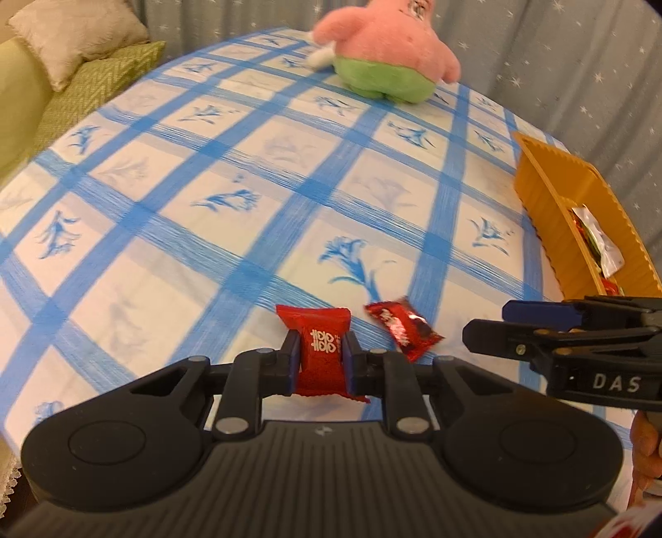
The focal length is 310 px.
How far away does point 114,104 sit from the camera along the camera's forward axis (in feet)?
1.04

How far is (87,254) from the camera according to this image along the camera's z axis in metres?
0.20

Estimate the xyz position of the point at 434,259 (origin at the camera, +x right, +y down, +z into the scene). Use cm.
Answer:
(9.6, -0.2, 25.5)

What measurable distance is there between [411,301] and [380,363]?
13.6 cm

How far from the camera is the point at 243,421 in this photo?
6.1 cm

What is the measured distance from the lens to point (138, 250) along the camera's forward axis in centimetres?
21.0

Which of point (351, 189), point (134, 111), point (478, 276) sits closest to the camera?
point (478, 276)

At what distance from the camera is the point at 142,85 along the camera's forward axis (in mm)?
356

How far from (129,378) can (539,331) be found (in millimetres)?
238

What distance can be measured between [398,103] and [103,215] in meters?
0.42

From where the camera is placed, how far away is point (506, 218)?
1.018ft

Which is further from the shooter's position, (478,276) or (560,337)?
(478,276)

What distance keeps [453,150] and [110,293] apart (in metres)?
0.41

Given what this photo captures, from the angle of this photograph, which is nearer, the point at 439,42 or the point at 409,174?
the point at 409,174

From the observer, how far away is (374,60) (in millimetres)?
339

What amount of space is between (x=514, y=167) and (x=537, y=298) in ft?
0.79

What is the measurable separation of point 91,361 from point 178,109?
1.019 ft

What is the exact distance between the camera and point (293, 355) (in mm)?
114

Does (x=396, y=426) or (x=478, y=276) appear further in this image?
(x=478, y=276)

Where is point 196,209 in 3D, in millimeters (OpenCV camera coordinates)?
(-107, -45, 242)

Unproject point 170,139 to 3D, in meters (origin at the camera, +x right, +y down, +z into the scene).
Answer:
(-0.167, -0.134, 0.290)

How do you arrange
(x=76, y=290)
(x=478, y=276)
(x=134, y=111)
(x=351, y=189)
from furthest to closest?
(x=134, y=111), (x=351, y=189), (x=478, y=276), (x=76, y=290)

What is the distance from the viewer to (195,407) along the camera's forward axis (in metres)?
0.07
